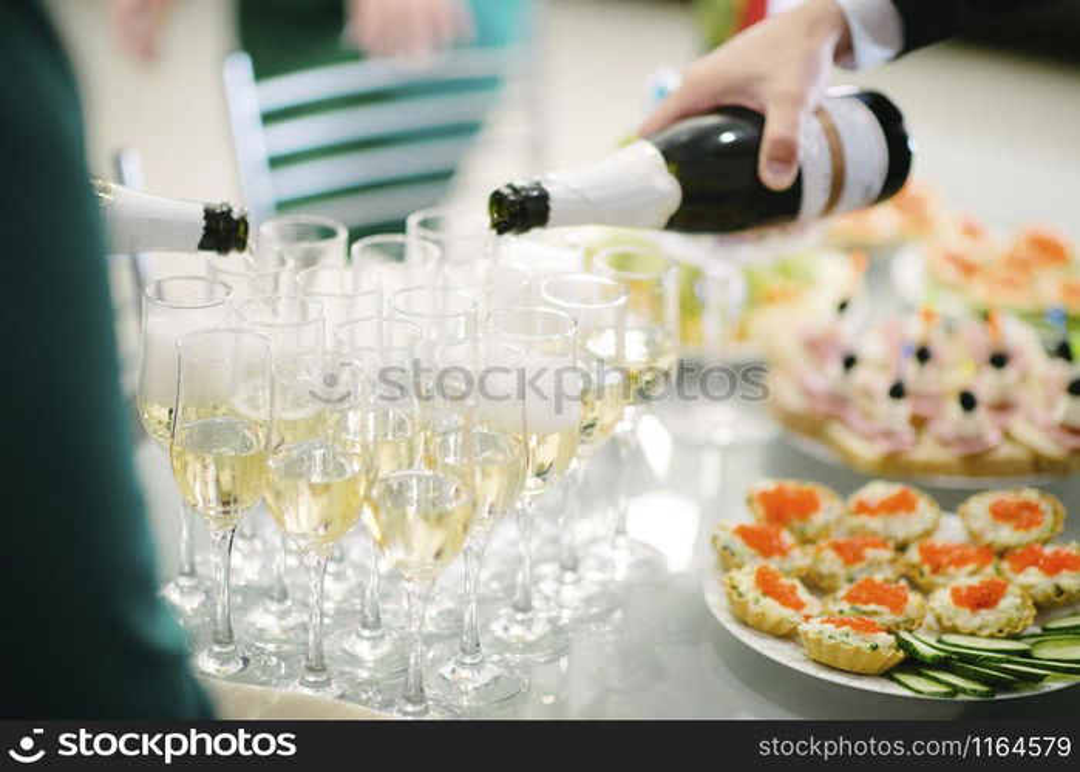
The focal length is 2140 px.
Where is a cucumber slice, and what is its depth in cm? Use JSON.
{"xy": [986, 644], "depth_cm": 120.4}
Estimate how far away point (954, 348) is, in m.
1.52
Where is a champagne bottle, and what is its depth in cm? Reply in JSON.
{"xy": [723, 173], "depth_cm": 141.2}
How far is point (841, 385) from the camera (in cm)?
149.5
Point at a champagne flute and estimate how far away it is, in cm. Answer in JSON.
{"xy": [492, 499], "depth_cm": 113.0}
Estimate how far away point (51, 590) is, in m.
0.94
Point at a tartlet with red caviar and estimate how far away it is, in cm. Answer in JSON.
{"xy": [850, 644], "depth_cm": 118.0}
